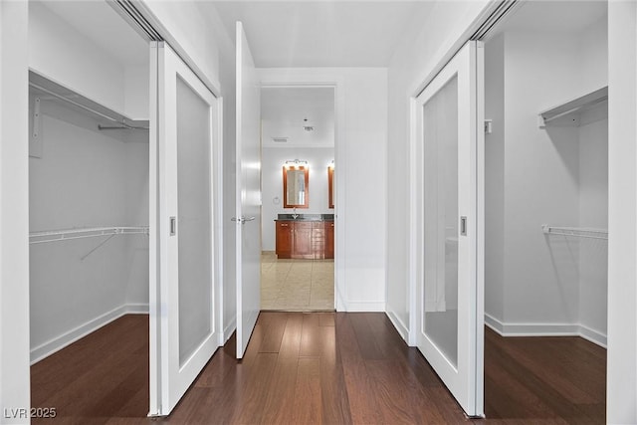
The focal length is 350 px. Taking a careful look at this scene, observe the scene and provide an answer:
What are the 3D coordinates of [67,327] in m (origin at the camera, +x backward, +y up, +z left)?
(-2.33, -0.77, 1.68)

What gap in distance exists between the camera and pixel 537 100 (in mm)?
2746

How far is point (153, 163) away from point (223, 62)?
4.54ft

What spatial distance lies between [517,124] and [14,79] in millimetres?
3005

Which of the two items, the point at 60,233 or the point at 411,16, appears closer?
the point at 60,233

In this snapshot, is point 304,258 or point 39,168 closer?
point 39,168

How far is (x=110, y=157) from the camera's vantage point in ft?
8.49

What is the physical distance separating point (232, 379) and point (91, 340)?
1.16 metres

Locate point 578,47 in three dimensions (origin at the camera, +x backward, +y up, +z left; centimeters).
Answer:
(-267, 127, -200)

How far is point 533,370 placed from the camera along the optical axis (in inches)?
84.7

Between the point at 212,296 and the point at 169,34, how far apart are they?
5.36 ft

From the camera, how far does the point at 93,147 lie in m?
2.50

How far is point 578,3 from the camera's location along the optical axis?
2.27 metres

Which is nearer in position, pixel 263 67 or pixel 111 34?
pixel 111 34

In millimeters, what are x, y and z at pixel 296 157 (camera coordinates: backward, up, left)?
(-8281, 1302, 533)

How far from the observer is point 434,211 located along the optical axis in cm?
221

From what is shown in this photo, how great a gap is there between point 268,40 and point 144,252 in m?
1.95

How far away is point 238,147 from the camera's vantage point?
2244mm

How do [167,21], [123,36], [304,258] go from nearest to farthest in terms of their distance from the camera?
[167,21]
[123,36]
[304,258]

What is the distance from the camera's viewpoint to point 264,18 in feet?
8.05

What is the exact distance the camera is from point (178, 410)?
171 cm

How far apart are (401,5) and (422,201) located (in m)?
1.31

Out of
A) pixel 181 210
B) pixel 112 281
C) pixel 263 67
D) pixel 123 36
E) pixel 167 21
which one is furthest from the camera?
pixel 263 67
